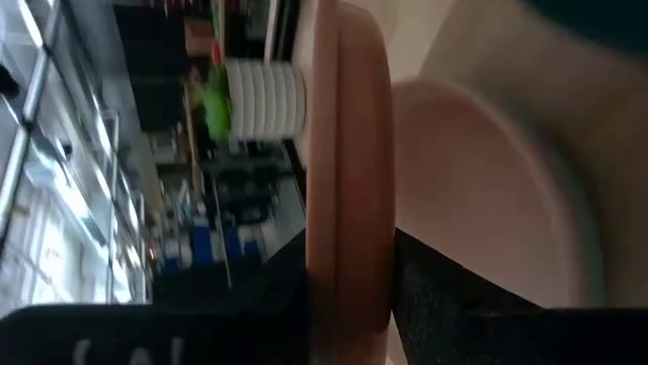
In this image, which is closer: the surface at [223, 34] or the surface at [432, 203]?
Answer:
the surface at [432, 203]
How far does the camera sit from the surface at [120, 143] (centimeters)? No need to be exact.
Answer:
413 cm
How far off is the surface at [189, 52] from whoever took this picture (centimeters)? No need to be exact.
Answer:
316 cm
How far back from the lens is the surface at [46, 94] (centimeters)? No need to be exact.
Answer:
344 cm
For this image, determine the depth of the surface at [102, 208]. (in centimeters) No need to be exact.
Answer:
404 cm
